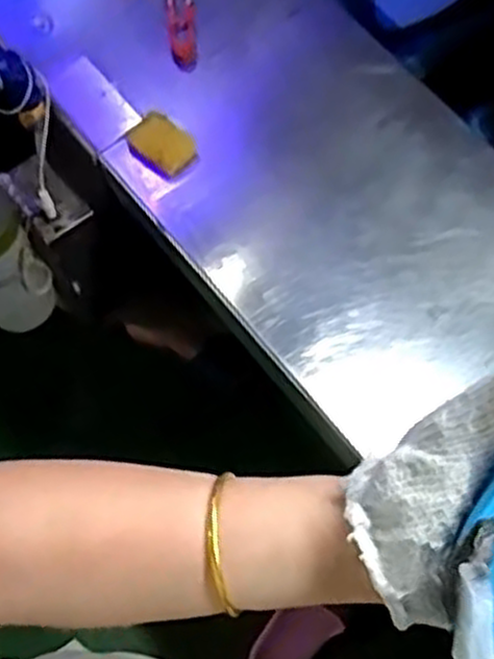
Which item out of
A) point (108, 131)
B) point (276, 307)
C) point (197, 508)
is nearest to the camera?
point (197, 508)

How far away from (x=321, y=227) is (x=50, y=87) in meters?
0.256

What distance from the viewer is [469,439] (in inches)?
11.38

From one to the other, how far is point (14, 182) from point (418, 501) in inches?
22.10

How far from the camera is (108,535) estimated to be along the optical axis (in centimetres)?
33.0

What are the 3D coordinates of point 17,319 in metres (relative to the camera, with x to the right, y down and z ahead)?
(-0.223, -0.008, 0.805)

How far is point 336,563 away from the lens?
32.0 cm

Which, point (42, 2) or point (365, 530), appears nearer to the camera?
point (365, 530)

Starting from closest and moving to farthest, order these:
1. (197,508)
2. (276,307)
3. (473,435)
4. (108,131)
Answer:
(473,435) → (197,508) → (276,307) → (108,131)

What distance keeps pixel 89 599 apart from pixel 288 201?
39.5 cm

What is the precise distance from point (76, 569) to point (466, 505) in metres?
0.159

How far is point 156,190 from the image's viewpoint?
26.74 inches

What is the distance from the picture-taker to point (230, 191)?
670 mm

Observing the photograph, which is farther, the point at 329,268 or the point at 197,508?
the point at 329,268

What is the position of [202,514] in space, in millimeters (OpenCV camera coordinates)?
(-18, 76, 336)

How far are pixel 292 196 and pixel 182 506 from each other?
372 mm

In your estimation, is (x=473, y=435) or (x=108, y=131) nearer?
(x=473, y=435)

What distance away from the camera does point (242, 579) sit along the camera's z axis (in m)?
0.330

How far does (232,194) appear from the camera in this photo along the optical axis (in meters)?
0.670

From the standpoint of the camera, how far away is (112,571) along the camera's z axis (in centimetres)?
33.6

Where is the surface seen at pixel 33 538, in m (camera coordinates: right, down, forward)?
(-0.087, 0.085, 0.327)

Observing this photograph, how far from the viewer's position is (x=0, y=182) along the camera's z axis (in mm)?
754

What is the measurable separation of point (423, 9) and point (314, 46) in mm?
136
